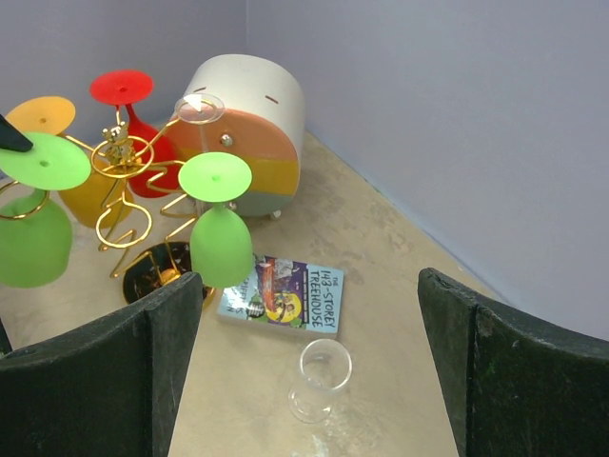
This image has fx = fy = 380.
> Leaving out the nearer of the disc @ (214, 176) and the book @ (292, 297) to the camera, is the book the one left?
yes
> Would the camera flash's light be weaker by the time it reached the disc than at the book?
no
